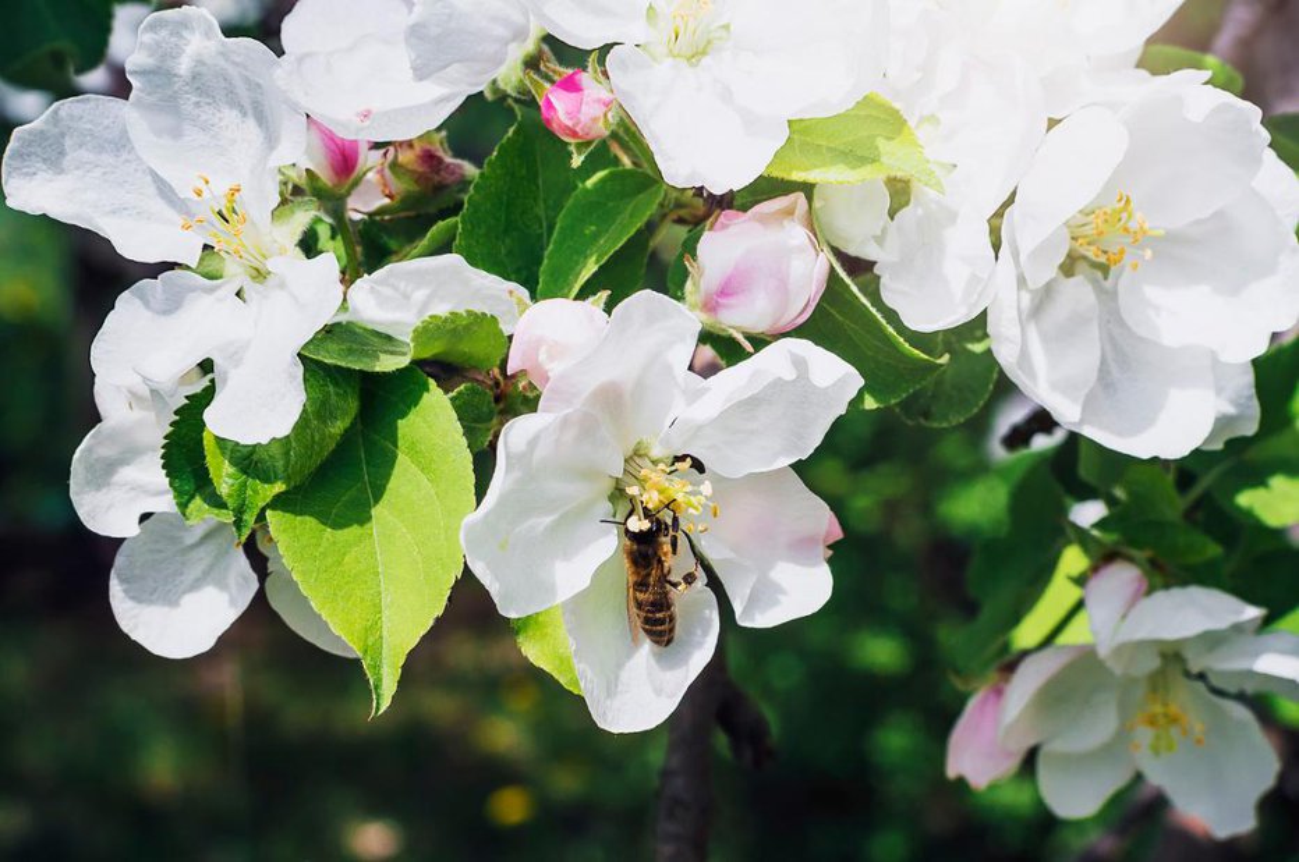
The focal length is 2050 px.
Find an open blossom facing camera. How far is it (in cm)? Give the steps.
Location: (659, 497)
Opposite edges: (576, 664), (781, 343)
Size in the image = √((781 - 576)² + (664 - 343)²) = 381 px
Physical size ≈ 3.8 cm
Distance = focal length × physical size / size in the image = 2050 × 3.8 / 381 = 20.4 cm
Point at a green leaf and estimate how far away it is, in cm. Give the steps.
Location: (382, 524)
Opposite edges: (374, 713), (413, 368)
Size in the image = √((413 - 374)² + (713 - 368)²) = 347 px
Physical size ≈ 3.4 cm
Distance = focal length × physical size / size in the image = 2050 × 3.4 / 347 = 20.1 cm
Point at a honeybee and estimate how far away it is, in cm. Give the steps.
Location: (652, 577)
Opposite edges: (651, 518), (657, 645)
Size in the image = √((657 - 651)² + (645 - 518)²) = 127 px
Physical size ≈ 1.3 cm
Distance = focal length × physical size / size in the image = 2050 × 1.3 / 127 = 21.0 cm
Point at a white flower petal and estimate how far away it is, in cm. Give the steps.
Location: (211, 110)
Opposite edges: (147, 21), (278, 199)
Size in the image = √((278 - 147)² + (199 - 21)²) = 221 px
Physical size ≈ 2.3 cm
Distance = focal length × physical size / size in the image = 2050 × 2.3 / 221 = 21.3 cm
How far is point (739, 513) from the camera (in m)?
0.21
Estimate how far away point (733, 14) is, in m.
0.21
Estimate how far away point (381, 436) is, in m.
0.20
